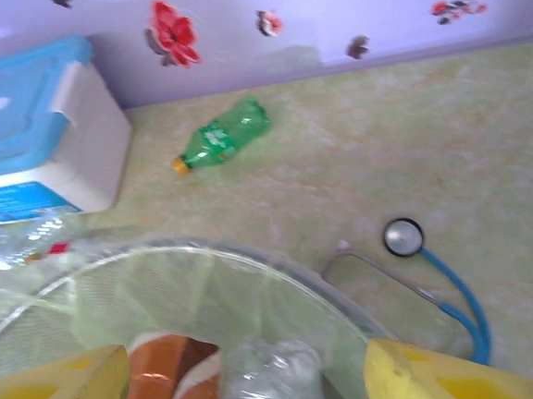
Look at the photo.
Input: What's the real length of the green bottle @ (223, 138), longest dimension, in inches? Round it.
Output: 6 in.
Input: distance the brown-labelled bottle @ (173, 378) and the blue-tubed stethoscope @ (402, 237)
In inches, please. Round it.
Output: 12 in.
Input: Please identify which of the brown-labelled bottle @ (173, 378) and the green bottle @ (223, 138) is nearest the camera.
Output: The brown-labelled bottle.
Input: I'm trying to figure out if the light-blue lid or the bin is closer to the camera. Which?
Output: The bin.
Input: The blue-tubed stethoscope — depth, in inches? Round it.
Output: 16 in.
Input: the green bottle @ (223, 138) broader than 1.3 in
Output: Yes.
